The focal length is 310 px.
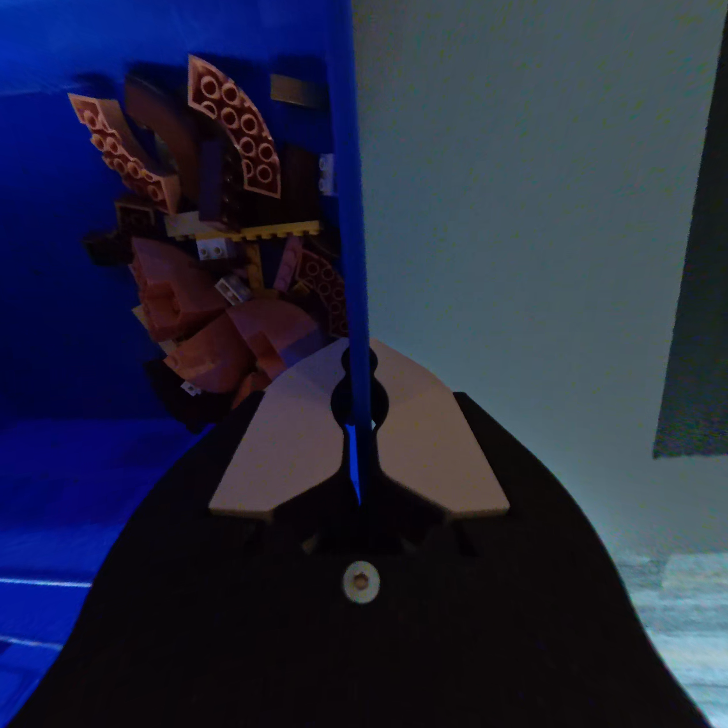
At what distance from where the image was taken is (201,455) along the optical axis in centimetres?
7.4

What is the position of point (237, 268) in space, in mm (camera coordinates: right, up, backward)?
(-64, 49, -157)

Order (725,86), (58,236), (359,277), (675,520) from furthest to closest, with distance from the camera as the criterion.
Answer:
1. (675,520)
2. (58,236)
3. (725,86)
4. (359,277)

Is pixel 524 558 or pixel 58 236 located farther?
pixel 58 236

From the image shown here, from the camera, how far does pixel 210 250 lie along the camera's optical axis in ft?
0.487

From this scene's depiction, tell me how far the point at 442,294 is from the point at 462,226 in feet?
0.116

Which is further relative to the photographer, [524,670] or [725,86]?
[725,86]

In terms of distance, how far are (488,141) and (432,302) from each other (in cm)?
7.7

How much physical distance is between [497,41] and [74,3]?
0.160 metres

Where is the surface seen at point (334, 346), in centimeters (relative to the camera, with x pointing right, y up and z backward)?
(-1.1, 0.7, -11.7)

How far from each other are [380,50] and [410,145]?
0.121ft

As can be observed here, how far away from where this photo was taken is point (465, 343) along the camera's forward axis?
0.184 m

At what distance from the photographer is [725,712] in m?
1.471

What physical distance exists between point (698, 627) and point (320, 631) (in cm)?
207.4

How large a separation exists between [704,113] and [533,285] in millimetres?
91

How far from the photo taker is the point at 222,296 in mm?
162

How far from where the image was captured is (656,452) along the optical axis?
202 millimetres

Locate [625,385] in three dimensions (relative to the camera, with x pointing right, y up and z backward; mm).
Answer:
(154, -12, -186)

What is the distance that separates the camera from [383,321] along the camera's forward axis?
0.601 feet

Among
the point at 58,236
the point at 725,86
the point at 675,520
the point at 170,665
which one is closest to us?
the point at 170,665

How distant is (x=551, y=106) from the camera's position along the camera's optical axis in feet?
0.449

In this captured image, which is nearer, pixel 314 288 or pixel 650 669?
pixel 650 669

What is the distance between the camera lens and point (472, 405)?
9.0 centimetres
